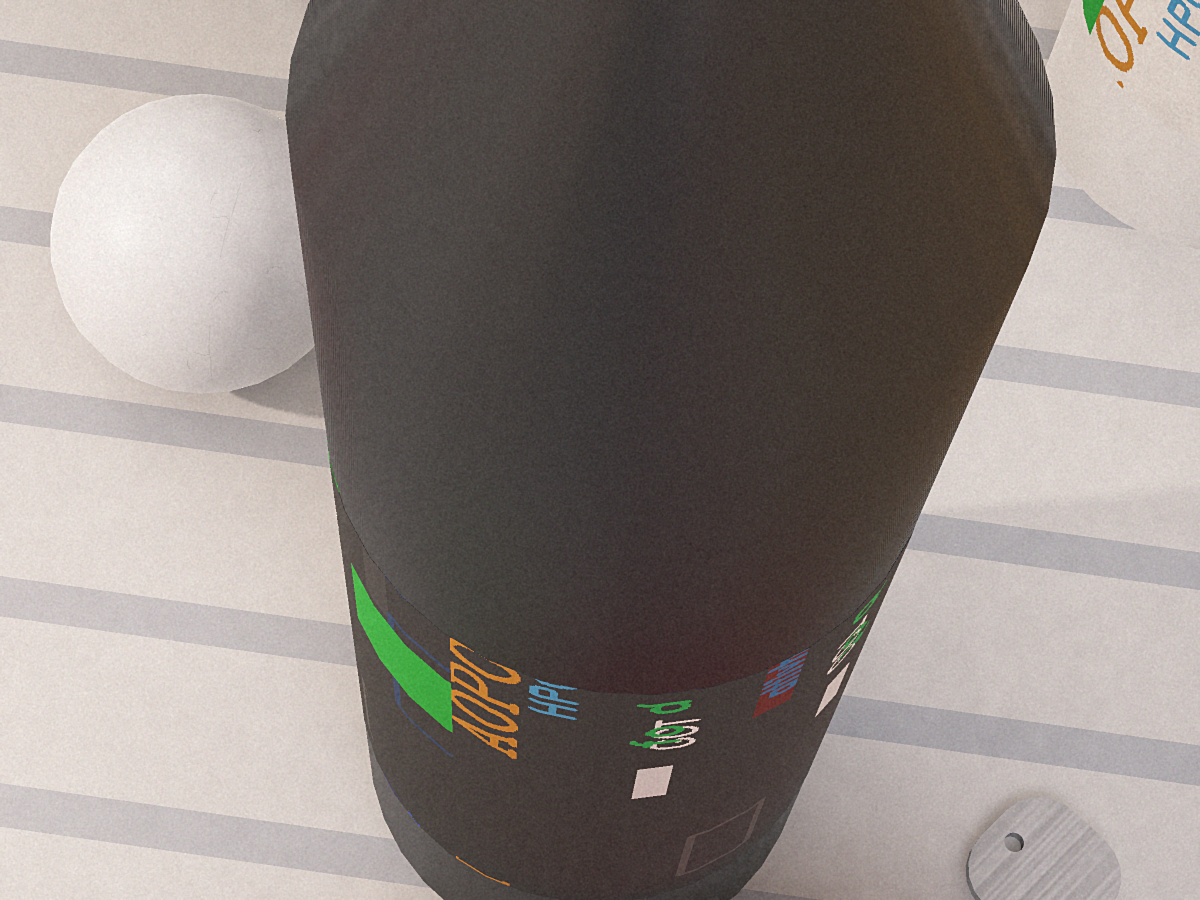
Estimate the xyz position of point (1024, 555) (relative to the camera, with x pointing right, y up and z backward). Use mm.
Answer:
(91, -23, -499)

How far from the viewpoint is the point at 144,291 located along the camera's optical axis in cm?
45.8

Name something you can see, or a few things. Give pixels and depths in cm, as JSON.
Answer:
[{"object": "ball", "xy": [186, 245], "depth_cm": 45.5}]

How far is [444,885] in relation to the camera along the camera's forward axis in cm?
45.1

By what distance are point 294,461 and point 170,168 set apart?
0.074 m

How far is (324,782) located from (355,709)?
0.65 inches

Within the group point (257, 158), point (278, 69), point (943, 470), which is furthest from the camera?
point (278, 69)

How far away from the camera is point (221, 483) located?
1.631 ft

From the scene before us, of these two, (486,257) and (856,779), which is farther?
(856,779)

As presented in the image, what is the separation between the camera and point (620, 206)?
0.230 m

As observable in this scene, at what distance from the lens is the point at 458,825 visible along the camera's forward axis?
404 mm

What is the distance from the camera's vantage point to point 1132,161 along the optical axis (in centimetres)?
51.7

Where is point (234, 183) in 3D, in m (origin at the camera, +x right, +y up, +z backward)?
(-0.072, 0.052, -0.459)

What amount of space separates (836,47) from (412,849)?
0.262 meters

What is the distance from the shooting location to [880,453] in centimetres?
26.5

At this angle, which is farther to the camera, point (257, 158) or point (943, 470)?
point (943, 470)

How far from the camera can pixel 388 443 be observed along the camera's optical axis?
10.96 inches

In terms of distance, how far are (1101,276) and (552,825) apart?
0.711ft
